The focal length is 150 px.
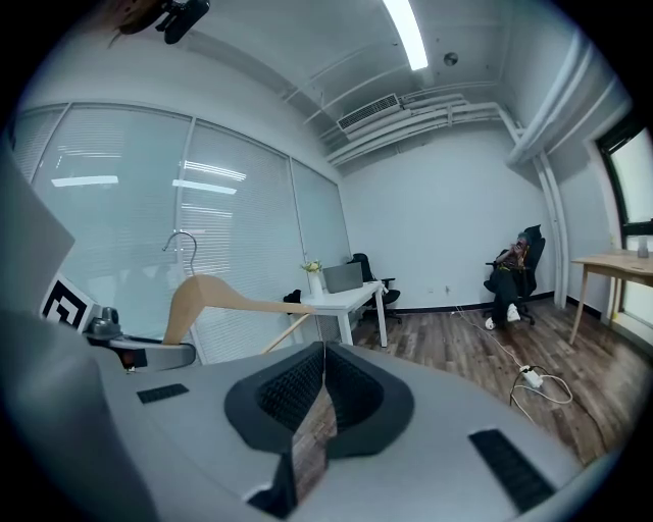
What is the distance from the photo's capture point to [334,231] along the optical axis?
218.7cm

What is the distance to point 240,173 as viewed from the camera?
109.1 centimetres

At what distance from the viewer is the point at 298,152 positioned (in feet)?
5.698

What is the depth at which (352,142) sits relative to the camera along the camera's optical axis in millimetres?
2025

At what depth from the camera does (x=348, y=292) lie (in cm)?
133.3

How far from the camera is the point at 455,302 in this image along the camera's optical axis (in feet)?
6.172

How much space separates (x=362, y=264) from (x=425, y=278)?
1023 mm

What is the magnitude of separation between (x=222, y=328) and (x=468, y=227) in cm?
301.4

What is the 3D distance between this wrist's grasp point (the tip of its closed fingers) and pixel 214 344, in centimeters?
110.1

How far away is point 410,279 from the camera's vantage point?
224.0 cm

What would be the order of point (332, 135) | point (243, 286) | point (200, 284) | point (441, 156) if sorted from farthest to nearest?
point (332, 135) → point (441, 156) → point (243, 286) → point (200, 284)

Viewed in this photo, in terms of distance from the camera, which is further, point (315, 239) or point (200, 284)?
point (315, 239)

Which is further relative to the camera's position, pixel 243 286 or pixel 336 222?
pixel 336 222

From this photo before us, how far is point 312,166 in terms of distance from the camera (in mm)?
1915

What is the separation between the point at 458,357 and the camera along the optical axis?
3.313 ft

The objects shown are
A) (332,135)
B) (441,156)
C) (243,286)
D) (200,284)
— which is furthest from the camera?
(332,135)

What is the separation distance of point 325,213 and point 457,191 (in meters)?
2.012

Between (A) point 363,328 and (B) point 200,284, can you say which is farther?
(A) point 363,328

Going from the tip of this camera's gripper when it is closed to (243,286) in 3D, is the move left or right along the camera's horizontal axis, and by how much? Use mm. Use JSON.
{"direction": "left", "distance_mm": 602}

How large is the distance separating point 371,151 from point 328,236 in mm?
1890

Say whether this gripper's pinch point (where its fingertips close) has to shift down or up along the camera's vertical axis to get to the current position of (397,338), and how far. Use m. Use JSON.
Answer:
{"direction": "down", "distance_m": 0.879}

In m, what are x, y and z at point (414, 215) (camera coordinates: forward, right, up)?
(2.139, 1.354, 0.714)

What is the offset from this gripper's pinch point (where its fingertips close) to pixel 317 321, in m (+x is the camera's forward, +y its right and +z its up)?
(1.529, -0.096, -0.612)

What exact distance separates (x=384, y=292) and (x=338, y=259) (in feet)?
2.720

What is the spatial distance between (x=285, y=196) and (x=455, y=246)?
7.799 ft

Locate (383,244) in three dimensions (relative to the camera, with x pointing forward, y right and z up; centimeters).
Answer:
(242.8, 91.8, 28.8)

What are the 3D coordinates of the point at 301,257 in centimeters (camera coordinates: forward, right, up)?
(156.6, -26.4, 4.4)
